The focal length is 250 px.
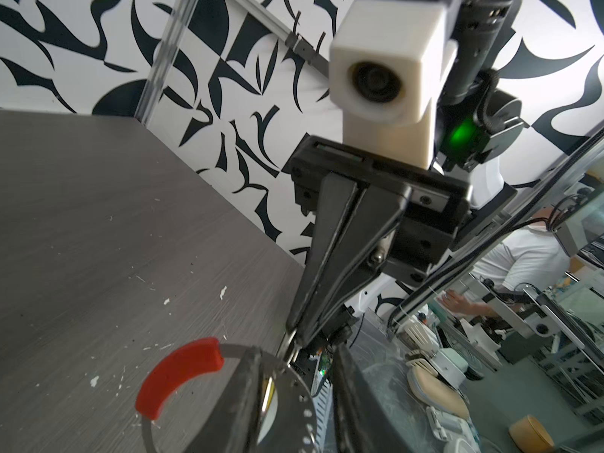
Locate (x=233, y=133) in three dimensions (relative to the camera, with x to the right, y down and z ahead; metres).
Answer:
(-0.216, -0.275, 0.775)

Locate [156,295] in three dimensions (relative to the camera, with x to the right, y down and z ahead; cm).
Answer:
(-24.3, 10.6, 42.0)

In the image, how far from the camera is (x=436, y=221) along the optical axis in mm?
144

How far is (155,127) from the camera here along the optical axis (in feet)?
2.716

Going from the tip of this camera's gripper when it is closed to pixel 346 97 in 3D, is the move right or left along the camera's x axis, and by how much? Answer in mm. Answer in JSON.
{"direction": "right", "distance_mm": 21}

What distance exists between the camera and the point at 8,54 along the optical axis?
1.528 feet

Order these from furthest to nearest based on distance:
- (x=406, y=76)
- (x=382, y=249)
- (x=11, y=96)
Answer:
(x=11, y=96) → (x=382, y=249) → (x=406, y=76)

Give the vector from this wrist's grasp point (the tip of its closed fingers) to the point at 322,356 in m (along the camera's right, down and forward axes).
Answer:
(0.046, 0.204, 0.440)

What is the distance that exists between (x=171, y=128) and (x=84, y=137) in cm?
27.8

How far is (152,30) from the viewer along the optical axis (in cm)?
67.6

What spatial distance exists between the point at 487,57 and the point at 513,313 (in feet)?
2.459

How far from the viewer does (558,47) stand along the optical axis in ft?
1.802

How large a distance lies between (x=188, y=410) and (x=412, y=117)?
16.19 inches

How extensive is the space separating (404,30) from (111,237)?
20.75 inches

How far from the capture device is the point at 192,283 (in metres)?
0.482

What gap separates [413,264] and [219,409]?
0.131 metres

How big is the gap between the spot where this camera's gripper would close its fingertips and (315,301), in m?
0.028

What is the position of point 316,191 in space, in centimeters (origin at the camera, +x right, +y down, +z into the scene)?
(1.0, -2.2, 16.8)

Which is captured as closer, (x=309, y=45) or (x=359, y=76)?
(x=359, y=76)

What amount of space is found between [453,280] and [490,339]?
0.658 m

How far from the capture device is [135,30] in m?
0.635

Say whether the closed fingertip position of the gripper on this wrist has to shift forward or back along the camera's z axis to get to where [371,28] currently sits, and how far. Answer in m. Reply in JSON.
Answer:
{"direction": "back", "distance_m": 0.018}

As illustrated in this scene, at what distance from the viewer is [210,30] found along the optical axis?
70.4 centimetres

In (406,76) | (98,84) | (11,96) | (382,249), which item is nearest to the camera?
(406,76)

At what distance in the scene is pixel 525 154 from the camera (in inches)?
24.36

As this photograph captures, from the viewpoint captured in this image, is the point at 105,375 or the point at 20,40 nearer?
the point at 105,375
